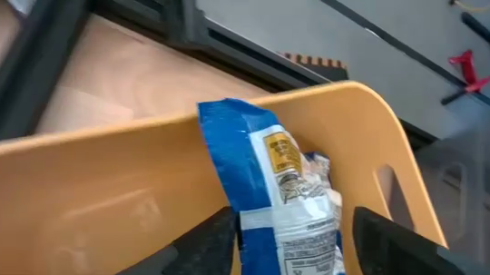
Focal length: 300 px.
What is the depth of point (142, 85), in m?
0.185
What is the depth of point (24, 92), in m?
0.140
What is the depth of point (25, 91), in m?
0.140
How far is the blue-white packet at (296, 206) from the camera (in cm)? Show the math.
Physical size ≈ 3.1 cm
Opposite edges: (240, 220), (330, 199)
Size in the image = sqrt((330 - 240)^2 + (220 - 199)^2) = 92 px
Distance = focal length * physical size / size in the image = 300 * 3.1 / 92 = 10.1 cm
